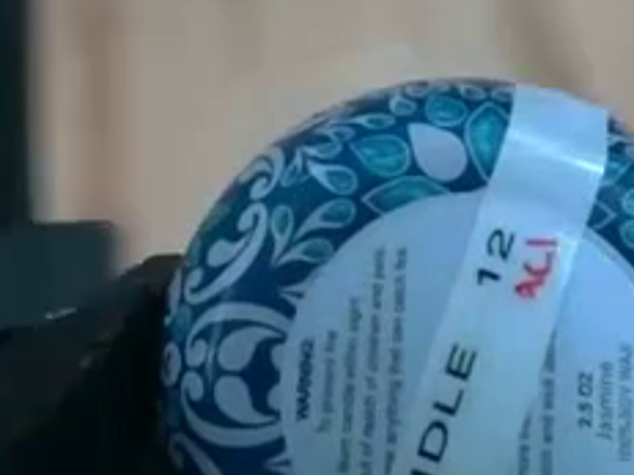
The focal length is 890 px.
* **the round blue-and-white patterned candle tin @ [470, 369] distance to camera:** 7.7 cm.
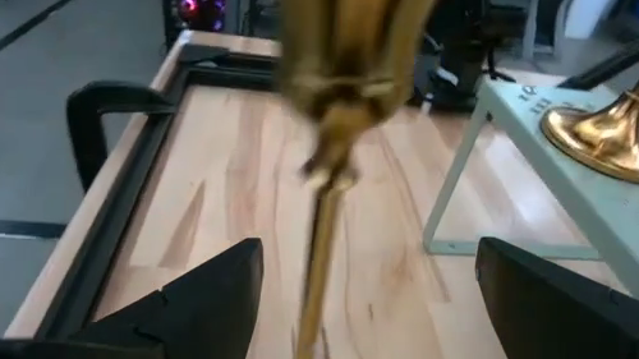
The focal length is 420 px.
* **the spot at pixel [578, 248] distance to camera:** 39.4 cm.
